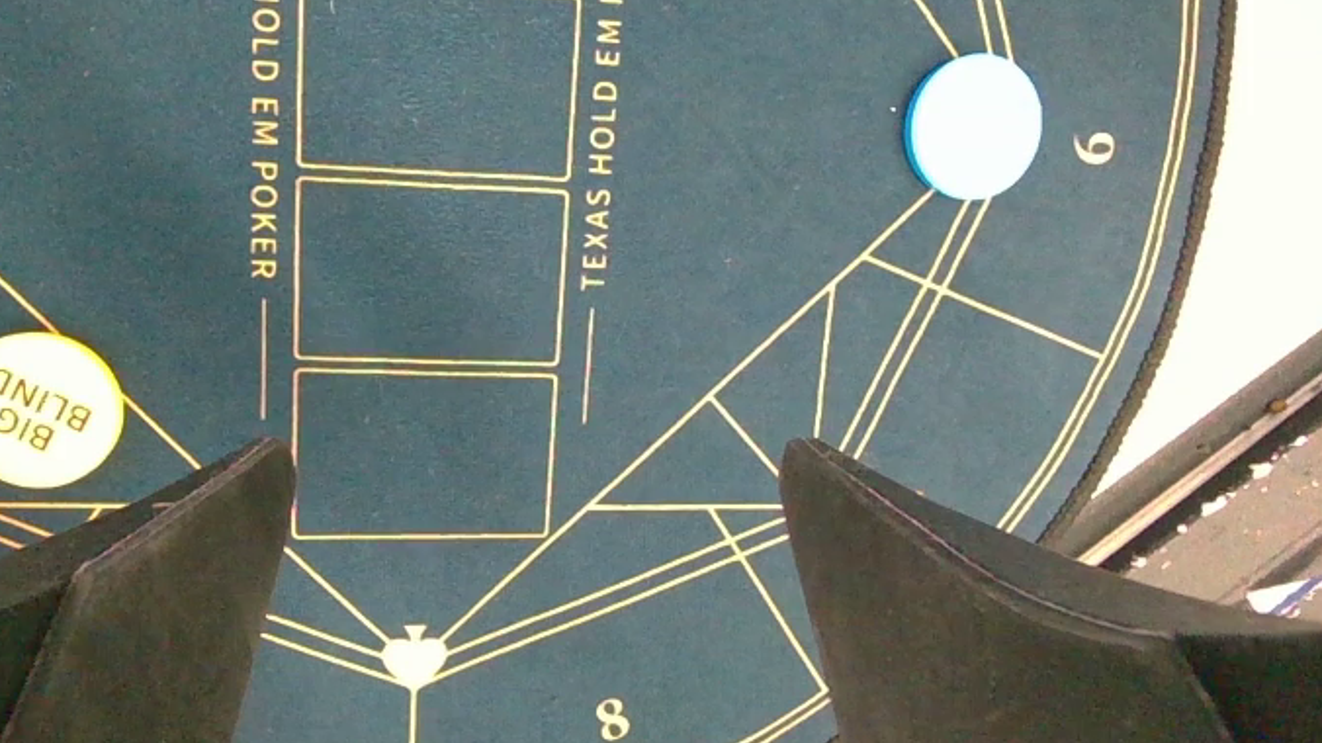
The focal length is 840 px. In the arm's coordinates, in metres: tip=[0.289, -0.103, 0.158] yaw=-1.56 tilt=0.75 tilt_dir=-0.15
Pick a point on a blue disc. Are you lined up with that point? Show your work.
Blue disc: pixel (972, 116)
Spot straight below the gripper: (487, 342)
Error right in the image: about 0.170 m
Error up in the image: about 0.078 m
Image right, in the arm's axes = (cos(yaw), sin(yaw)) = (cos(-1.56), sin(-1.56)) = (0.011, -1.000)
Image up, in the arm's axes = (-sin(yaw), cos(yaw)) = (1.000, 0.011)
Move = error right * image right + error up * image up = 0.170 * (0.011, -1.000) + 0.078 * (1.000, 0.011) = (0.080, -0.169) m
New position = tip + move = (0.289, -0.103) + (0.080, -0.169) = (0.369, -0.272) m
Distance to move = sqrt(0.080^2 + (-0.169)^2) = 0.187 m
Lined up (within 0.02 m)? 0.187 >= 0.02, so no
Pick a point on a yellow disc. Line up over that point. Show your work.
Yellow disc: pixel (34, 390)
Spot straight below the gripper: (487, 342)
Error right in the image: about -0.144 m
Error up in the image: about -0.011 m
Image right, in the arm's axes = (cos(yaw), sin(yaw)) = (cos(-1.56), sin(-1.56)) = (0.011, -1.000)
Image up, in the arm's axes = (-sin(yaw), cos(yaw)) = (1.000, 0.011)
Move = error right * image right + error up * image up = -0.144 * (0.011, -1.000) + (-0.011) * (1.000, 0.011) = (-0.013, 0.144) m
New position = tip + move = (0.289, -0.103) + (-0.013, 0.144) = (0.276, 0.041) m
Distance to move = sqrt((-0.013)^2 + 0.144^2) = 0.145 m
Lined up already (within 0.02 m)? 0.145 >= 0.02, so no
